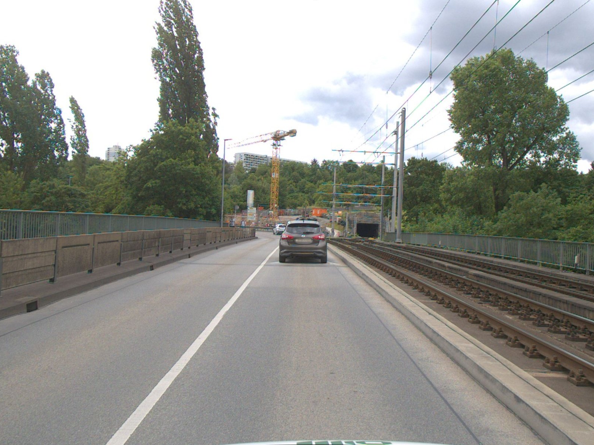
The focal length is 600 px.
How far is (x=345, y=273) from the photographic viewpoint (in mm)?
17216

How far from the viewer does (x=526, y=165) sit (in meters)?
75.1

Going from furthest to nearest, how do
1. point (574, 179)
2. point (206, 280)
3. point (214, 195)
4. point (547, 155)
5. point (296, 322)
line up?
point (547, 155) > point (574, 179) > point (214, 195) > point (206, 280) > point (296, 322)

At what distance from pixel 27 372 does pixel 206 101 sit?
2734 inches

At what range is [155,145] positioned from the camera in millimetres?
54997

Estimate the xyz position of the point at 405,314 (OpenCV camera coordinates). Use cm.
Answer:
(180, 145, 992)

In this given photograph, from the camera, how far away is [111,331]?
26.6 feet

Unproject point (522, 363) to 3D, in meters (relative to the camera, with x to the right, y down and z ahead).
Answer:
(2.52, 1.51, 6.65)

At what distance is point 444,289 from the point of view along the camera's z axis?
568 inches

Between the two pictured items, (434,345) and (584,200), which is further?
(584,200)

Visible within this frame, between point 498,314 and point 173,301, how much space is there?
5842mm

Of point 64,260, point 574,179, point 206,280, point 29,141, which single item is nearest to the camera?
point 64,260

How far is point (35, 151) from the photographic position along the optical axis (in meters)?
69.0

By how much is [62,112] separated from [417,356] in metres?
72.4

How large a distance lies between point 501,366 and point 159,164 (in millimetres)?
49985

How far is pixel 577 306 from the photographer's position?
1096cm

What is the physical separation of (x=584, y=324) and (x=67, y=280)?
30.5ft

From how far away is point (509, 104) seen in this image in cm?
7566

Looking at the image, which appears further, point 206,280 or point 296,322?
point 206,280

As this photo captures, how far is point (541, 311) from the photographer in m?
10.7

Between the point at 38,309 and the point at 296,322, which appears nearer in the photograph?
the point at 296,322

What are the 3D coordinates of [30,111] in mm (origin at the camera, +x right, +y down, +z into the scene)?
(-29627, -11801, 67521)

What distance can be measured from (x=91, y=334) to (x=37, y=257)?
3.31m
